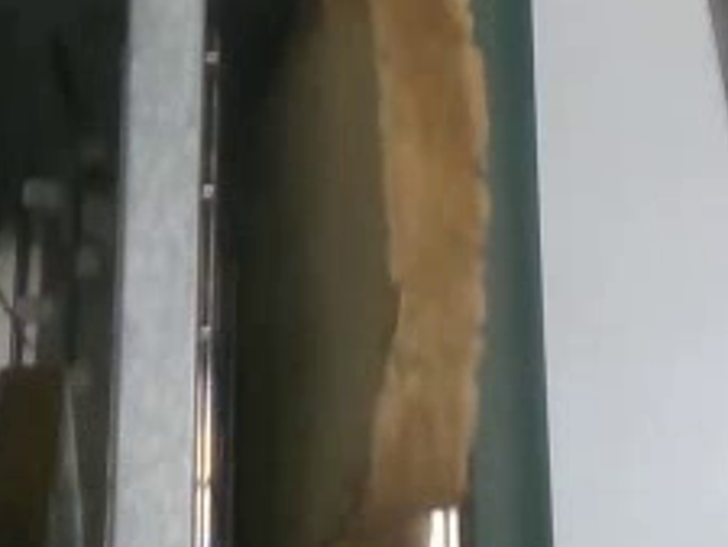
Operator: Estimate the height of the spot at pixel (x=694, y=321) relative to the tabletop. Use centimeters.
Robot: 0.0
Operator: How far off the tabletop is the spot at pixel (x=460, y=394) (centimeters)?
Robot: 20.3
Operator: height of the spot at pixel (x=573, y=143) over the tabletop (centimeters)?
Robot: 0.0
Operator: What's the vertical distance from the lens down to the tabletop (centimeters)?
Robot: 47.6
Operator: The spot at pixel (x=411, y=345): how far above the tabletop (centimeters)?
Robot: 20.7
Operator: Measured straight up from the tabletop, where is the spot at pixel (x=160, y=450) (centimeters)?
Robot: 16.0
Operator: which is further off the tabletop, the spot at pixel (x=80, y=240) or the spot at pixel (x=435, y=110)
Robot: spot at pixel (x=435, y=110)
